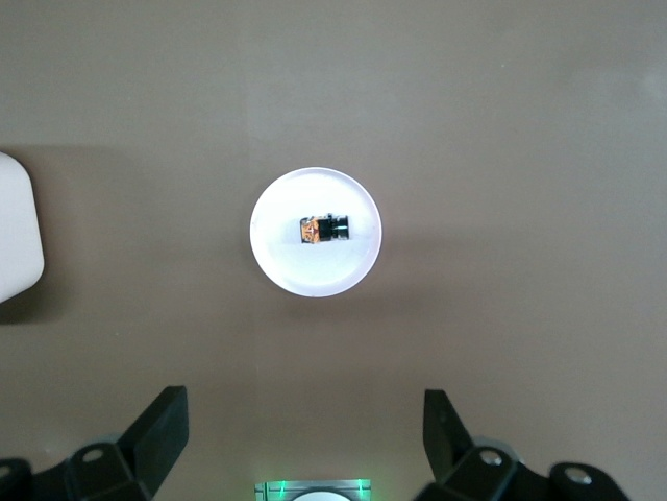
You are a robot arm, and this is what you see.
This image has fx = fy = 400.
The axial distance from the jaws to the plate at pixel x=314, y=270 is 17.1 in.
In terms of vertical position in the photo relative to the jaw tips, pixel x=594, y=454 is further down.
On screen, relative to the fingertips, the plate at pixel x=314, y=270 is higher.
